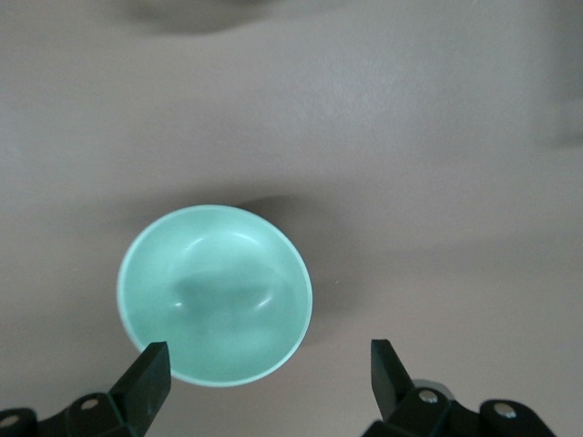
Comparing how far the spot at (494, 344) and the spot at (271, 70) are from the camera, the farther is the spot at (494, 344).
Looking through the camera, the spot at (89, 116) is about 0.261 metres away.
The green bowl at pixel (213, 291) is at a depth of 0.278 metres.
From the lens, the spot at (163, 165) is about 0.270 metres away.
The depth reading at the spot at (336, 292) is 0.292 metres.
